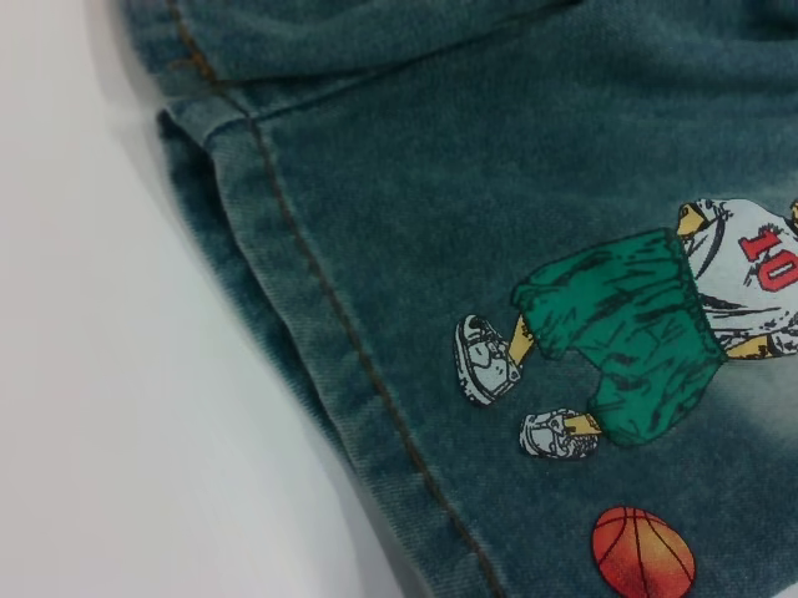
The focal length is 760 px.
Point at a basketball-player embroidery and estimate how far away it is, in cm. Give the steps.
Location: (657, 305)
Endpoints: (607, 244), (682, 418)
Size in the image = sqrt((682 - 607)**2 + (418 - 244)**2) = 189 px
Actual size ~ 5.8 cm
Depth = focal length * actual size / size in the image = 760 * 5.8 / 189 = 23.3 cm
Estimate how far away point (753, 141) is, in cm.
27.5
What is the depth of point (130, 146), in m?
0.20
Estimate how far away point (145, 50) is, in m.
0.20
